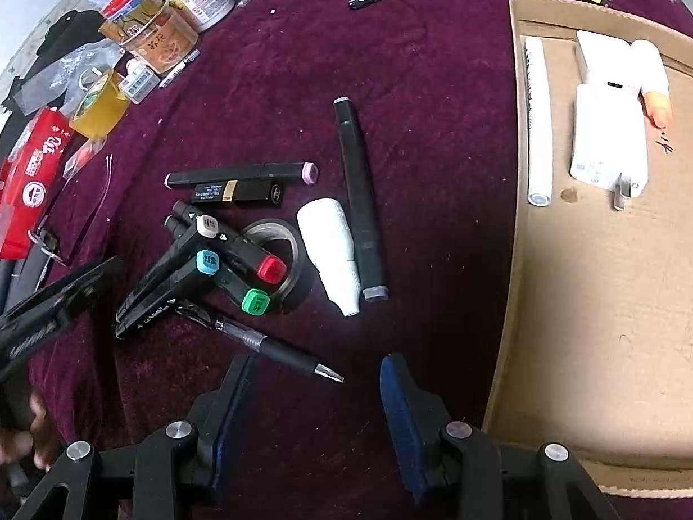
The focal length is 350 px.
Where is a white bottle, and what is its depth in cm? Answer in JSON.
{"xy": [331, 251], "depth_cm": 18.5}
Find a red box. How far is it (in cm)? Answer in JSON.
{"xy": [30, 177], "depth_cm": 67.4}
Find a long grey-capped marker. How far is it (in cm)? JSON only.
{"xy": [359, 200], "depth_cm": 19.4}
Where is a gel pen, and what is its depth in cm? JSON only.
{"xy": [271, 343], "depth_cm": 19.7}
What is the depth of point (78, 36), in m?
0.885
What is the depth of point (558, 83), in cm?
16.5
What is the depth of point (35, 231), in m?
0.394
